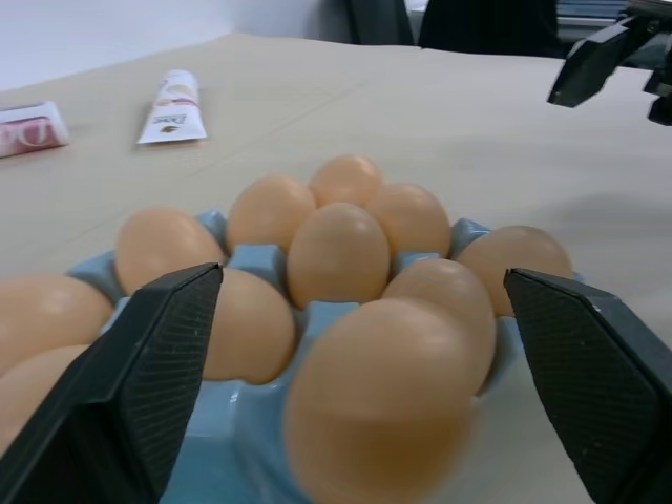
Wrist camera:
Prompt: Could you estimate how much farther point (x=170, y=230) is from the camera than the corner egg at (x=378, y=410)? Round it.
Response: 8 centimeters.

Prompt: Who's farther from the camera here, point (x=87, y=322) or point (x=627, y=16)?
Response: Point (x=627, y=16).

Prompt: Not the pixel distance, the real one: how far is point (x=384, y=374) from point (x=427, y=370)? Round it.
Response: 1 centimeter.

